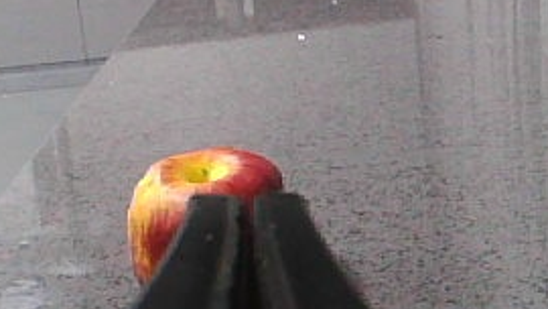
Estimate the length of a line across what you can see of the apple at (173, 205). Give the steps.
Physical span ≈ 6.5 cm
Edges: (127, 238), (251, 152)
Span in the image = √((251 − 127)² + (238 − 152)²) = 151 px
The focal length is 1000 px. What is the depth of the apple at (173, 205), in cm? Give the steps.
Depth = focal length × physical span ÷ span in the image = 1000 × 6.5 ÷ 151 = 43.0 cm
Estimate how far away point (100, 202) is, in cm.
58.3
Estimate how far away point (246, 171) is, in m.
0.43
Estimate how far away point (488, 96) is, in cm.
69.0
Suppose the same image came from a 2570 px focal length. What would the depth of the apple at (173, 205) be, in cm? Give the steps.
Depth = focal length × physical span ÷ span in the image = 2570 × 6.5 ÷ 151 = 110.6 cm
